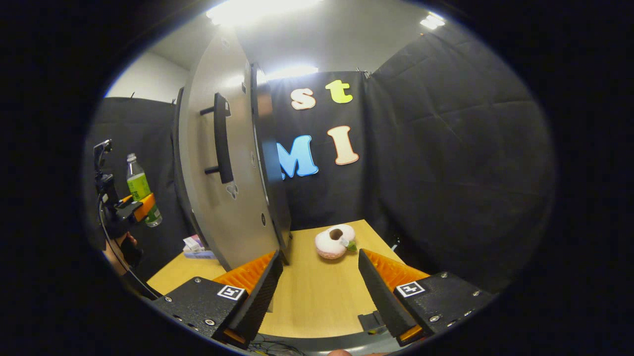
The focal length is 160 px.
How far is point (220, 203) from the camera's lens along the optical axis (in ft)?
0.641

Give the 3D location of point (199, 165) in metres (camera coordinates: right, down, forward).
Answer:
(-0.146, -0.023, 0.154)

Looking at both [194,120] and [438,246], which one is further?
[438,246]

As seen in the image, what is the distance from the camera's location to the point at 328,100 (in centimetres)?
105.9

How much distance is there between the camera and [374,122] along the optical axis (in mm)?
1008

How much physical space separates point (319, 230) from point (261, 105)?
2.511ft

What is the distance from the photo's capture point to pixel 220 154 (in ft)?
0.527

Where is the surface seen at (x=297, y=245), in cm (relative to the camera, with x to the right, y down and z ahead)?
(-9.9, 35.8, 71.4)

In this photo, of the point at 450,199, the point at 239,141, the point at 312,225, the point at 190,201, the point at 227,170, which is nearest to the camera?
the point at 190,201

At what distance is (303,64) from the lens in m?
1.099

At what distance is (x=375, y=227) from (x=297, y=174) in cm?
70.4

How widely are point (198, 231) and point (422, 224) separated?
3.633 feet

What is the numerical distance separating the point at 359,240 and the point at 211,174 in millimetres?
710

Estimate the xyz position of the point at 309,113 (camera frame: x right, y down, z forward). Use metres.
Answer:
(-0.060, -0.567, 1.061)

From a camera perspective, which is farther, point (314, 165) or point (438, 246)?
point (314, 165)

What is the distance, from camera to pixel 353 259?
559 mm

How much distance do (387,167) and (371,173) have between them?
0.448 feet

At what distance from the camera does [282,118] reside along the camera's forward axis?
3.497 ft

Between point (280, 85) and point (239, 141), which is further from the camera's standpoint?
point (280, 85)

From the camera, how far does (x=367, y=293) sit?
0.354 m

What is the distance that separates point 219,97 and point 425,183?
913 mm

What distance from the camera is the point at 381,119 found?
0.951 metres

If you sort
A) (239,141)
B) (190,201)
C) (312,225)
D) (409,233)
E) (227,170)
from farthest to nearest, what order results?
(312,225)
(409,233)
(239,141)
(227,170)
(190,201)
